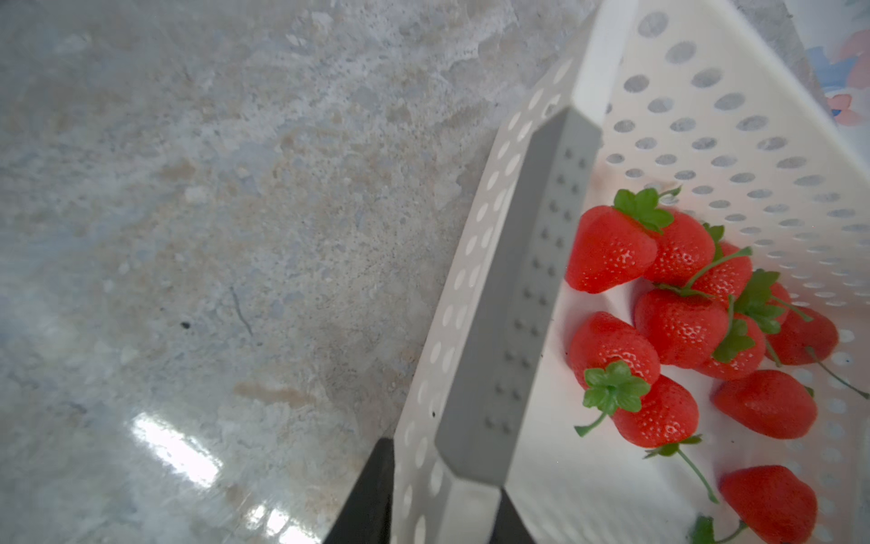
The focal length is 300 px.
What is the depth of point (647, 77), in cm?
11.5
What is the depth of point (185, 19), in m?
0.119
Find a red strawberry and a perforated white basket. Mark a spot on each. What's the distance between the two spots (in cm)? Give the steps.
Red strawberry: at (684, 323), depth ≈ 15.1 cm
Perforated white basket: at (666, 74), depth ≈ 11.2 cm
Gap across the image ≈ 10.0 cm
Depth gap = 15.1 - 11.2 = 3.9 cm
Straight-line distance = √(gap across the image² + depth gap²) = √(10.0² + 3.9²) = 10.7 cm
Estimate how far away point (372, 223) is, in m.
0.139
